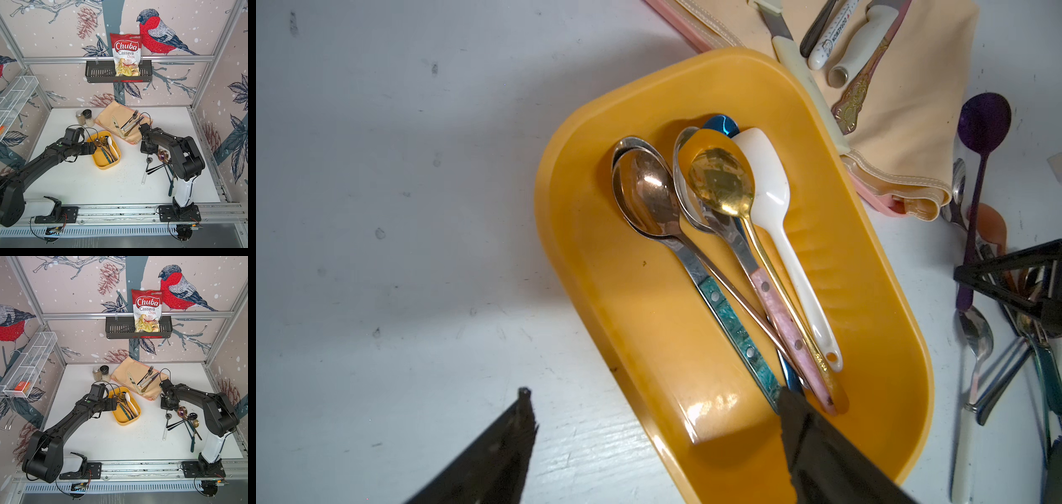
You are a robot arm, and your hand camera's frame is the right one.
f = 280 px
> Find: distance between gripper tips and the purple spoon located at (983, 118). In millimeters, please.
438 mm
